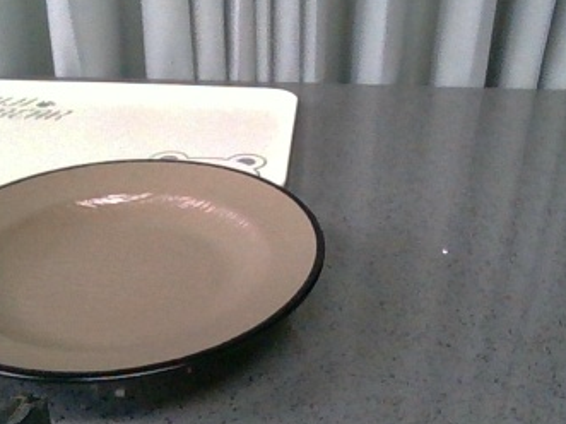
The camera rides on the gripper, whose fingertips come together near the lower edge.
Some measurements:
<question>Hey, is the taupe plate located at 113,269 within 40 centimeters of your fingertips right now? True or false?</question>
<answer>True.</answer>
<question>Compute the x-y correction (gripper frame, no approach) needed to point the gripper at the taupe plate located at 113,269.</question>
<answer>Left by 9.4 centimeters and down by 13.6 centimeters.</answer>
